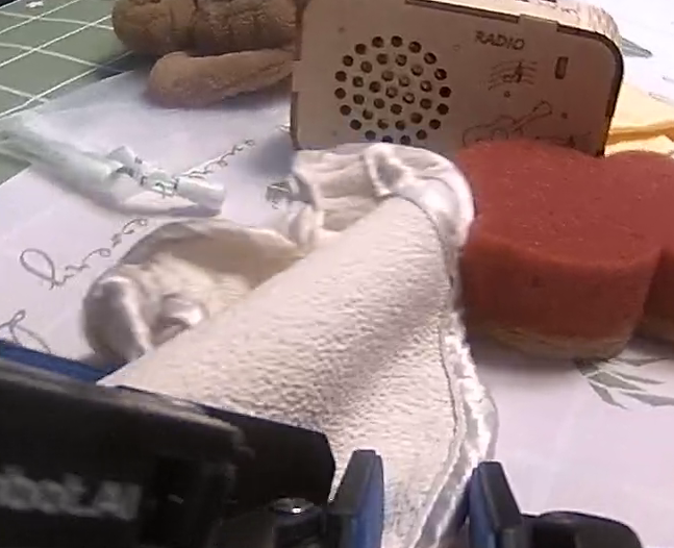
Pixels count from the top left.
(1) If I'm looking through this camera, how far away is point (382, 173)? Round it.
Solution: 0.20 metres
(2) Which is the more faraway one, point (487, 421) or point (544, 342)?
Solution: point (544, 342)
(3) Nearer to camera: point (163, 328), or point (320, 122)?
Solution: point (163, 328)
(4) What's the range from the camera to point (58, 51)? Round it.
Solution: 0.39 metres
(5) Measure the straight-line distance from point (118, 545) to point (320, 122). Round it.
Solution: 0.22 metres
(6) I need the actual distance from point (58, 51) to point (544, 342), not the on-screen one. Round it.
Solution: 0.31 metres
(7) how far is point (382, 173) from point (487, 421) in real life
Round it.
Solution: 0.07 metres
